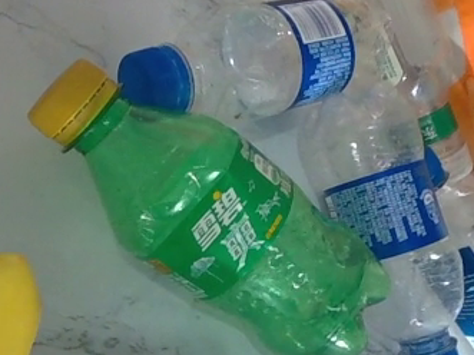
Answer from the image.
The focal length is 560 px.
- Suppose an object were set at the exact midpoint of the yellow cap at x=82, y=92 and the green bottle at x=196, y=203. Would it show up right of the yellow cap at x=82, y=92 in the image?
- yes
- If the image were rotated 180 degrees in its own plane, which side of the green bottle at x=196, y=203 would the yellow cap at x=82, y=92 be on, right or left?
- right
